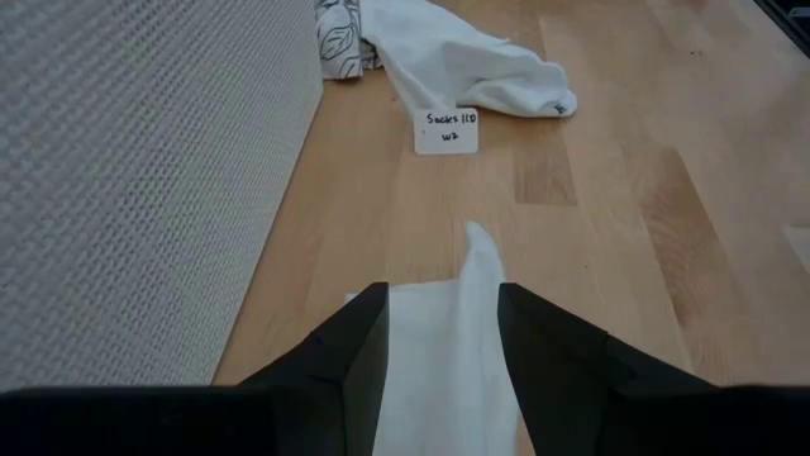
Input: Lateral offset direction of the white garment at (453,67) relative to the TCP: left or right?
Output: right
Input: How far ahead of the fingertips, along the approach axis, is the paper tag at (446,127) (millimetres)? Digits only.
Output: 230
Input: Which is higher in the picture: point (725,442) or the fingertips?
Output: the fingertips
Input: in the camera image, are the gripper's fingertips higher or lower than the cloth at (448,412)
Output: higher
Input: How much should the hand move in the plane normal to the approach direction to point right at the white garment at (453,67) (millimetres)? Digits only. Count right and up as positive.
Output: (25, 67)
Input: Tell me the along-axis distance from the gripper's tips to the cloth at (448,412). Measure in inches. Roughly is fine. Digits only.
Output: 2
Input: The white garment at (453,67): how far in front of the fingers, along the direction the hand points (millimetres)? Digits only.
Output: 252
